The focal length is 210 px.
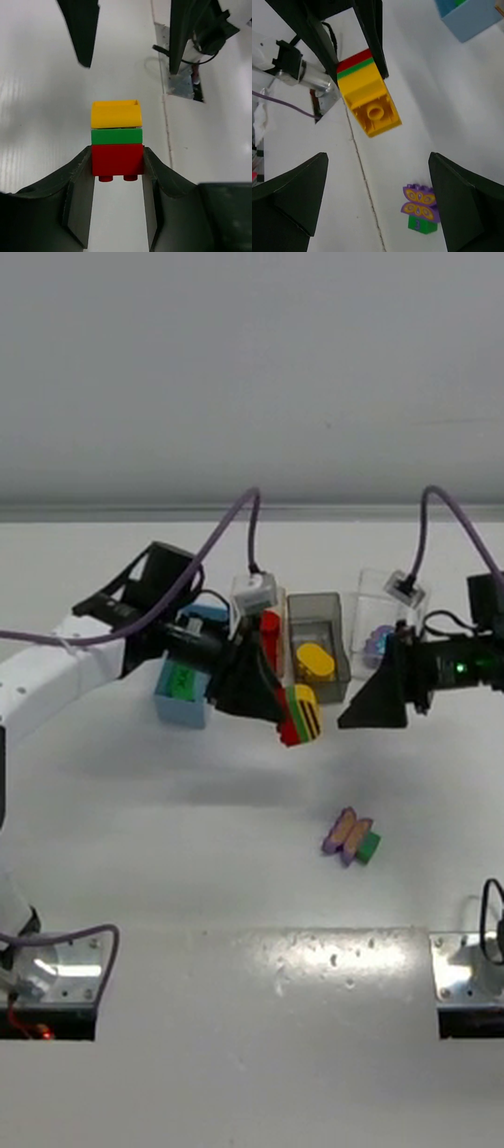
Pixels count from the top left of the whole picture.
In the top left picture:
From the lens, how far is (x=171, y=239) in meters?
0.062

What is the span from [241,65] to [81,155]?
72.3 cm

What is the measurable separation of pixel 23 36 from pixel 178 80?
0.334 m

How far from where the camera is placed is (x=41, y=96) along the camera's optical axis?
0.326m

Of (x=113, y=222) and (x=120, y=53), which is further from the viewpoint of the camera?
(x=120, y=53)

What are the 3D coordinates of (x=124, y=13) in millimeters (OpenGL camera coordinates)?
(-4, 264, -481)

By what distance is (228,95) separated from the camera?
0.581m

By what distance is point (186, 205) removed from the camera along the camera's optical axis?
0.148 ft

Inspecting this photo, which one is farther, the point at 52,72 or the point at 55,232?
the point at 52,72

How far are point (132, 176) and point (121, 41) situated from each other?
0.386 meters

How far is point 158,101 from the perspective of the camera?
0.444 m

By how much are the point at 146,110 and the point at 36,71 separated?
0.213 m

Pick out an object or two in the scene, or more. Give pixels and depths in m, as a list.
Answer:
- red brick [116, 160]: 0.126 m

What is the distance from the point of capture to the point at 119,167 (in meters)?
0.127

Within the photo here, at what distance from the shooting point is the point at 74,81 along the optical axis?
36.2 cm

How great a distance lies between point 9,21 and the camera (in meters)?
0.340

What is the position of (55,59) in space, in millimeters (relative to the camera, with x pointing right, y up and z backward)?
(-122, 116, -359)

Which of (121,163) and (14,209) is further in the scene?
(121,163)
